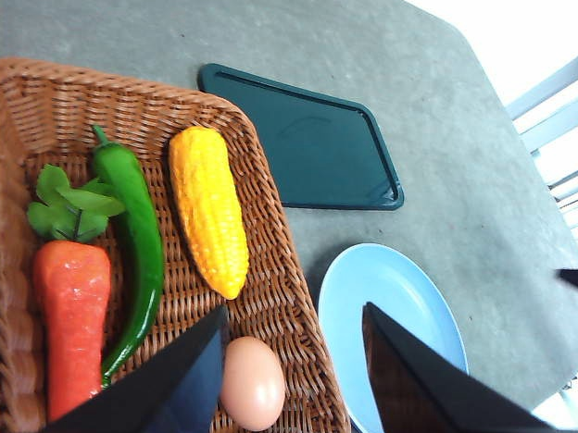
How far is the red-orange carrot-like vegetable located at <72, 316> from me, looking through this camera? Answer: The depth is 23.6 centimetres.
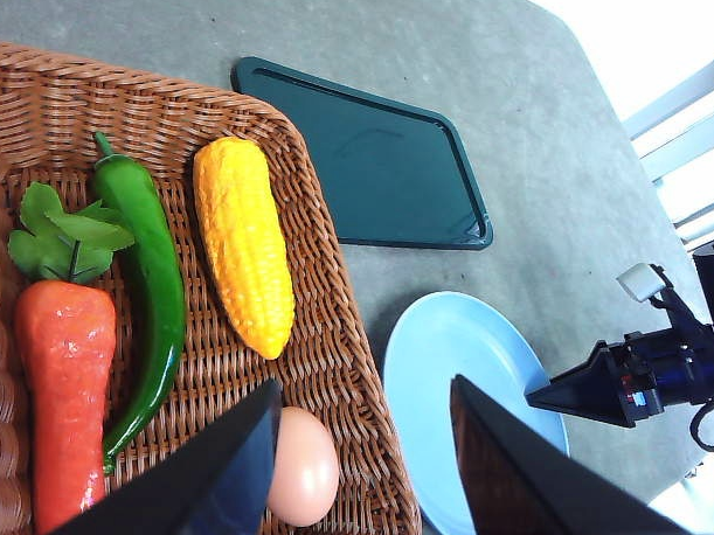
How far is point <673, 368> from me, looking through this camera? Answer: The depth is 40.3 centimetres.
